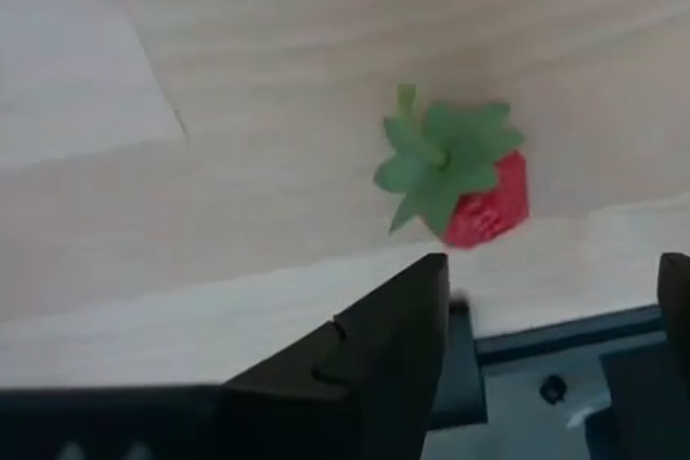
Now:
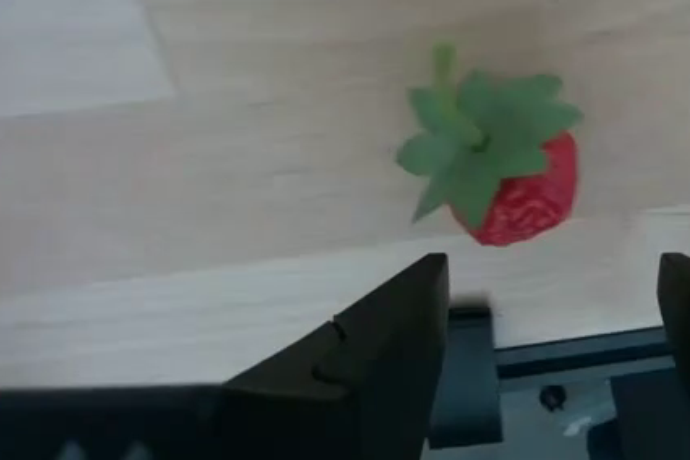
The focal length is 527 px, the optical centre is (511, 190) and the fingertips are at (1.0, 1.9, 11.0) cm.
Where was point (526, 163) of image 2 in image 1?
[481, 179]
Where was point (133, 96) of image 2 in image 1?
[143, 138]
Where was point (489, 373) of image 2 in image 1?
[471, 361]
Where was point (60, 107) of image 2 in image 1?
[78, 151]
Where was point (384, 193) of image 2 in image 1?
[363, 209]
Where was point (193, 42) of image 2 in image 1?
[196, 90]
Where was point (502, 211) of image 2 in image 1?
[463, 220]
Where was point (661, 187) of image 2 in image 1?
[609, 189]
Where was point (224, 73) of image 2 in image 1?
[222, 115]
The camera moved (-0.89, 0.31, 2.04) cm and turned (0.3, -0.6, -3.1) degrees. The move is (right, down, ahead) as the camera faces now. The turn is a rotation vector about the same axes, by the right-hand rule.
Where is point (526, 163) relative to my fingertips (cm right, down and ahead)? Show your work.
In image 1: (481, 179)
Lens distortion: small
With the camera's turn undone = (481, 179) rotated by (-0.3, 0.6, 3.1) degrees = (487, 180)
Disparity in x = 487 − 526 = -39 px
Pixels from centre = 487 − 511 = -24 px
Depth = (focal length × move right − pixels from centre × move ahead) / disparity = (527 × (-0.89) − (-24) × 2.04) / (-39) = (-469.03 − (-48.96)) / (-39) = -420.07 / (-39) = 10.8 cm
Right of the camera = (x − centre x) × depth / focal length = (526 − 511) × 10.8 / 527 = 0.3 cm
Down from the camera = (y − centre y) × depth / focal length = (163 − 190) × 10.8 / 527 = -0.6 cm
Offset = (right, down, depth) − fingertips = (0.3, -0.6, 10.8) − (1.0, 1.9, 11.0) = (-0.7, -2.5, -0.2) cm
Between the fingers? no
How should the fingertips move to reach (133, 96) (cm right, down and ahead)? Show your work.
In image 1: (143, 138)
Lens distortion: small
With the camera's turn undone = (143, 138) rotated by (-0.3, 0.6, 3.1) degrees = (155, 122)
Disparity in y = 122 − 96 = 26 px
Pixels from centre = 122 − 190 = -68 px
Depth = (focal length × move down − pixels from centre × move ahead) / disparity = (527 × 0.31 − (-68) × 2.04) / 26 = (163.37 − (-138.72)) / 26 = 302.09 / 26 = 11.6 cm
Right of the camera = (x − centre x) × depth / focal length = (133 − 511) × 11.6 / 527 = -8.3 cm
Down from the camera = (y − centre y) × depth / focal length = (96 − 190) × 11.6 / 527 = -2.1 cm
Offset = (right, down, depth) − fingertips = (-8.3, -2.1, 11.6) − (1.0, 1.9, 11.0) = (-9.3, -4.0, 0.6) cm
Between the fingers? no
